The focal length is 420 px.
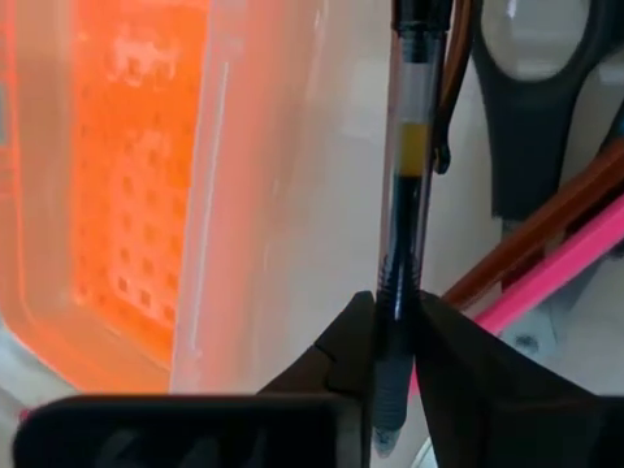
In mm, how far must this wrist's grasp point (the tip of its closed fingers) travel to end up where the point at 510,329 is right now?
35

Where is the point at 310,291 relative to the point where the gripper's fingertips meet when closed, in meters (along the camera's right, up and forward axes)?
(-0.021, -0.001, 0.041)

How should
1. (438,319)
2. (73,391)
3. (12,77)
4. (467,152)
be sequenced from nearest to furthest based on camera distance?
(438,319), (467,152), (12,77), (73,391)

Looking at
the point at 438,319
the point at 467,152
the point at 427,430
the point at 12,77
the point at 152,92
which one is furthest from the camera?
the point at 12,77

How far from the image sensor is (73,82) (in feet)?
0.651

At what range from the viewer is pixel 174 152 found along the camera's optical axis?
0.172m

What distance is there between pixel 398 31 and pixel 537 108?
0.041m

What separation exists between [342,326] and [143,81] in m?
0.141

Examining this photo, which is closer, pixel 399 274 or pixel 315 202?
pixel 399 274

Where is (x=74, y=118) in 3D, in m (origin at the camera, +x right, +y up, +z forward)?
(-0.109, 0.053, 0.204)

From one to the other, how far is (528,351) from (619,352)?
0.022 m

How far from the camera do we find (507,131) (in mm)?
96

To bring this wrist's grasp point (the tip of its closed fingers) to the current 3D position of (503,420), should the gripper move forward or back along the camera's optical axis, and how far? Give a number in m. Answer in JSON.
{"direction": "back", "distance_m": 0.058}

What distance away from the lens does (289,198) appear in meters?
0.146

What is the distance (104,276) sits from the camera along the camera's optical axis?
0.219m

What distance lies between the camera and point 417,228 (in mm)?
82

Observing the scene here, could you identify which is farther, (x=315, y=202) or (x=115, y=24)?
(x=115, y=24)

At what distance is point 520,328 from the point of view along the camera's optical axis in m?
0.110

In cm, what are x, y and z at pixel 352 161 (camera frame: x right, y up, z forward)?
(1.3, 2.2, 13.0)

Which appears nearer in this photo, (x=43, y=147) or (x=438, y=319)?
(x=438, y=319)

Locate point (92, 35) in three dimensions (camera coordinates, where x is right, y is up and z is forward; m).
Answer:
(-0.091, 0.083, 0.184)

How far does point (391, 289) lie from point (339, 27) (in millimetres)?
82

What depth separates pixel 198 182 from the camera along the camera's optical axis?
0.167m

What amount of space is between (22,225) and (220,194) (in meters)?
0.116

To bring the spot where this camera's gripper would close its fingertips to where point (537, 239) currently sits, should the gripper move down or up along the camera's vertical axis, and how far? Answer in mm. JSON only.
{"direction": "up", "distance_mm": 18}

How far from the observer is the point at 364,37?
4.71 inches
